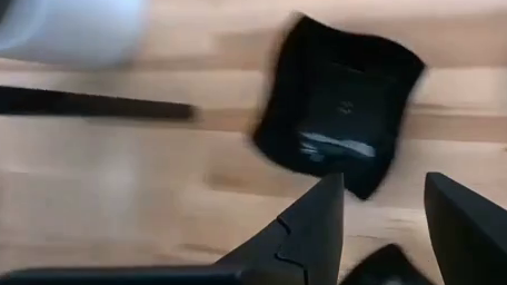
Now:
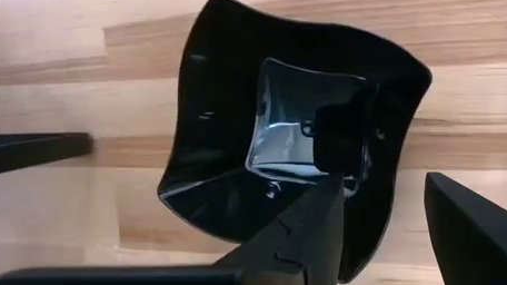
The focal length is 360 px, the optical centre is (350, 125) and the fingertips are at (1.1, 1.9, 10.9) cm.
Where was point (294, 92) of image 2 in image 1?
[338, 82]
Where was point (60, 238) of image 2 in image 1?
[167, 180]
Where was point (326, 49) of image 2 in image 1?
[363, 53]
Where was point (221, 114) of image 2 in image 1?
[290, 93]
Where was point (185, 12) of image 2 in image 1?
[270, 28]
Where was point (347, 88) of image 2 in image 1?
[374, 79]
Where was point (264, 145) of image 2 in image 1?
[315, 118]
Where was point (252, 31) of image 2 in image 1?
[319, 40]
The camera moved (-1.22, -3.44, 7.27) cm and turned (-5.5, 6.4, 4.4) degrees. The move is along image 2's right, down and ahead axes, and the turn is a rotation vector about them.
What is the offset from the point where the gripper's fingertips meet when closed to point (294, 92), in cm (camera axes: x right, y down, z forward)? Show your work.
Match in image 1: (338, 82)
Lens distortion: small
With the camera's turn undone = (338, 82) rotated by (5.5, -6.4, -4.4) degrees = (292, 48)
Parallax in y = 48 − 92 = -44 px
Pixels from centre = 48 − 125 = -77 px
Depth = (focal length × move down − pixels from centre × move ahead) / parallax = (360 × (-3.44) − (-77) × 7.27) / (-44) = (-1238.4 − (-559.79)) / (-44) = -678.61 / (-44) = 15.4 cm
Right of the camera = (x − centre x) × depth / focal length = (294 − 350) × 15.4 / 360 = -2.4 cm
Down from the camera = (y − centre y) × depth / focal length = (92 − 125) × 15.4 / 360 = -1.4 cm
Offset = (right, down, depth) − fingertips = (-2.4, -1.4, 15.4) − (1.1, 1.9, 10.9) = (-3.5, -3.3, 4.5) cm
Between the fingers? no
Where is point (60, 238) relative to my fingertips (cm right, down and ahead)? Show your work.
Match in image 1: (167, 180)
Lens distortion: small
With the camera's turn undone = (167, 180) rotated by (5.5, -6.4, -4.4) degrees = (120, 164)
Parallax in y = 164 − 238 = -74 px
Pixels from centre = 164 − 125 = 39 px
Depth = (focal length × move down − pixels from centre × move ahead) / parallax = (360 × (-3.44) − 39 × 7.27) / (-74) = (-1238.4 − 283.53) / (-74) = -1521.93 / (-74) = 20.6 cm
Right of the camera ≈ -16.9 cm
Down from the camera ≈ 6.6 cm
Offset = (right, down, depth) − fingertips = (-16.9, 6.6, 20.6) − (1.1, 1.9, 10.9) = (-18.0, 4.7, 9.7) cm
Between the fingers? no
